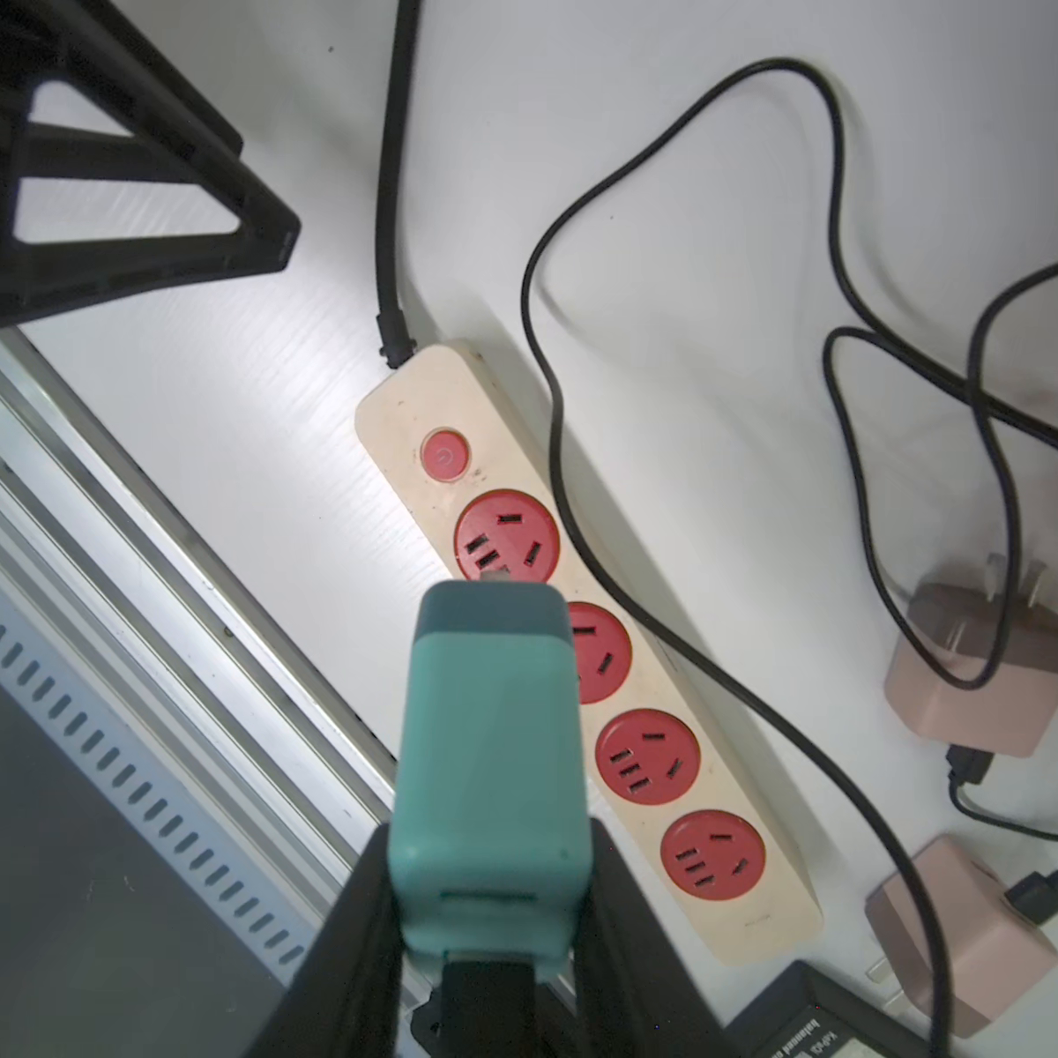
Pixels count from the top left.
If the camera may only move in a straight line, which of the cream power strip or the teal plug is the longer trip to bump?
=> the cream power strip
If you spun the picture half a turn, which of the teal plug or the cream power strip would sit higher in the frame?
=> the teal plug
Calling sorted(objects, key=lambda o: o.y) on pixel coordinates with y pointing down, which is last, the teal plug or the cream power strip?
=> the teal plug
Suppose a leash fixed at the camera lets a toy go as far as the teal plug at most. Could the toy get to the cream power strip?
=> no
